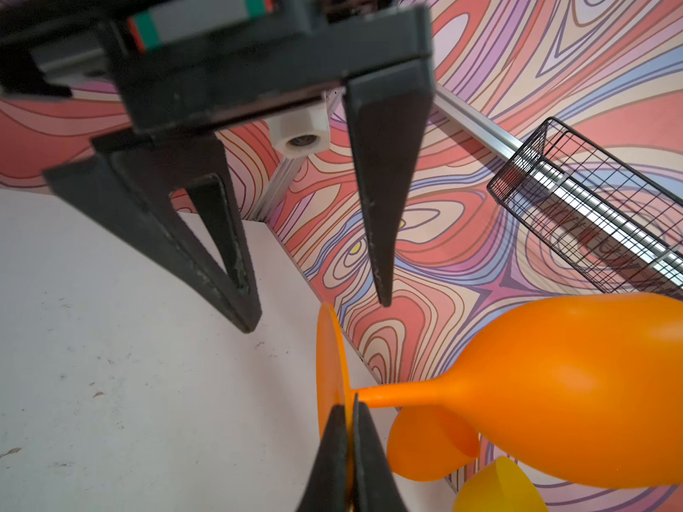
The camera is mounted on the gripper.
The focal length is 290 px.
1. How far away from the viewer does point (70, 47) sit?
about 2.4 inches
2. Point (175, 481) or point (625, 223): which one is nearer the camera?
point (175, 481)
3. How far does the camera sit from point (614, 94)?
about 16.9 inches
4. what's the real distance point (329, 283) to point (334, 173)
about 9.8 inches
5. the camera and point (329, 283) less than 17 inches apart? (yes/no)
no
